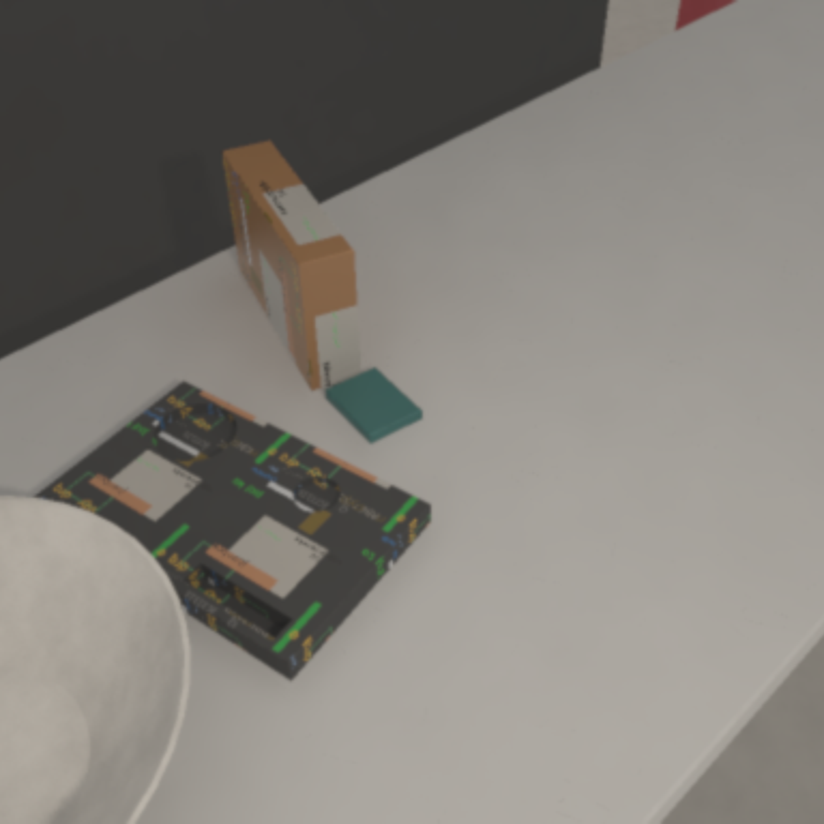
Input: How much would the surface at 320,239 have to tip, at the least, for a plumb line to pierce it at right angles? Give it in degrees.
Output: 0°
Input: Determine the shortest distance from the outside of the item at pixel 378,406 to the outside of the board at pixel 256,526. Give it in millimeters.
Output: 33 mm
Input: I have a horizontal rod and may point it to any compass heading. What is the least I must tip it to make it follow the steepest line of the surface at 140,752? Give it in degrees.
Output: 49°
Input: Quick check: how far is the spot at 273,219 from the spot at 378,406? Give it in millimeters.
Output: 142 mm
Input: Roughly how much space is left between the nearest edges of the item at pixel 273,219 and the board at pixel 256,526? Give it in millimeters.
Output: 53 mm
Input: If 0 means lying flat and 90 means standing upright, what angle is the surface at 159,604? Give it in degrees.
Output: 59°
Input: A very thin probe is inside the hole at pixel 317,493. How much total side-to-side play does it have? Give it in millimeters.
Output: 29 mm
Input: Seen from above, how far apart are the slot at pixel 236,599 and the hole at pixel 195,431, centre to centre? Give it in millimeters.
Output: 138 mm
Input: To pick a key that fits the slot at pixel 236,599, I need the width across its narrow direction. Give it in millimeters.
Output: 14 mm
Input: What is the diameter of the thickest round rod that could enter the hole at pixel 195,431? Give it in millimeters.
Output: 54 mm
